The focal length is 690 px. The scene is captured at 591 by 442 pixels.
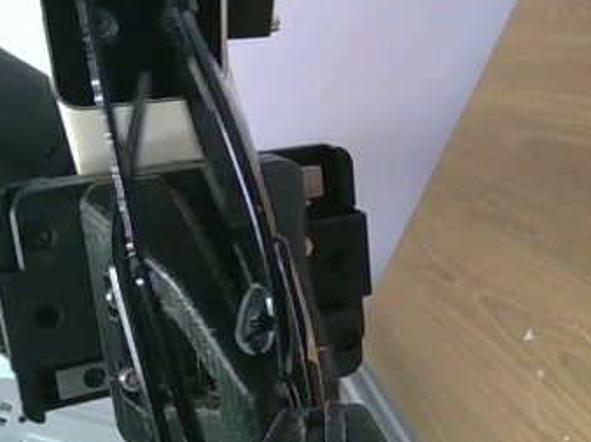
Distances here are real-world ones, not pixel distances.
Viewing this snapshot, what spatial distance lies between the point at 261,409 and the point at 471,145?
0.638 meters

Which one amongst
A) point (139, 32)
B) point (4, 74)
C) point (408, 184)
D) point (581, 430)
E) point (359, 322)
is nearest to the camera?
point (139, 32)

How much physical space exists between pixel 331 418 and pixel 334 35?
71.3 centimetres

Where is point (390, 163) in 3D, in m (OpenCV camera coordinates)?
(0.113, -0.068, 0.804)

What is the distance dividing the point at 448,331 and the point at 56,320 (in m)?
0.480

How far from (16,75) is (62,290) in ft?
0.300

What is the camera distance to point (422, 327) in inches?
25.78

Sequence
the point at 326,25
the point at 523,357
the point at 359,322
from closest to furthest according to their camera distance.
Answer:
the point at 359,322 < the point at 523,357 < the point at 326,25

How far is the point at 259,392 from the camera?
0.373ft

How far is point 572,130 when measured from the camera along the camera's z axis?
55.5 cm

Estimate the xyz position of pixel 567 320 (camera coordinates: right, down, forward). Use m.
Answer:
(0.191, 0.070, 0.473)

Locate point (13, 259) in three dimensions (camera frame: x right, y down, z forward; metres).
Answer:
(-0.072, 0.010, 0.176)

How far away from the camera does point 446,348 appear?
60.1 centimetres

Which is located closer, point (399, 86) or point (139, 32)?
point (139, 32)

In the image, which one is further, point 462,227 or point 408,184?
point 408,184

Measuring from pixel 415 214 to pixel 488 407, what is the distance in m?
0.300

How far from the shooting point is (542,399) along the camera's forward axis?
1.527 ft

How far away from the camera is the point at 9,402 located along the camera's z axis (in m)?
0.482

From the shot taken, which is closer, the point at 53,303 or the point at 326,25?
the point at 53,303

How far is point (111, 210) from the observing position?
0.150m

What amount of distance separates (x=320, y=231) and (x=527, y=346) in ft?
1.153

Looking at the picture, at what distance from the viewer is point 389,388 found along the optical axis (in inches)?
26.40

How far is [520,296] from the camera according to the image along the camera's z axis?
53.4 cm
